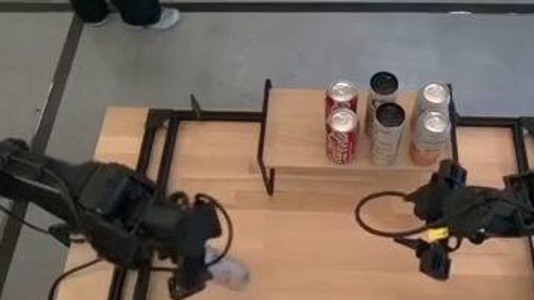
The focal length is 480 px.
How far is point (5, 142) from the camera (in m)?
0.66
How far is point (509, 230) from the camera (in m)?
0.62
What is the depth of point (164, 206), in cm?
63.6
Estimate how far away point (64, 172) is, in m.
0.62
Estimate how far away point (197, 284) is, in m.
0.69
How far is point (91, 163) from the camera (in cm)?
61.2
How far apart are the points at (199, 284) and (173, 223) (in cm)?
13.7
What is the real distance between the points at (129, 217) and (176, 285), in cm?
14.0
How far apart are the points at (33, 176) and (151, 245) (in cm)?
17.5
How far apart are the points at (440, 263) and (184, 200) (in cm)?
41.9
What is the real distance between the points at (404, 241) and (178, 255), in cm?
35.1
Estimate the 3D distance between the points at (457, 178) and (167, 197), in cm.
46.8
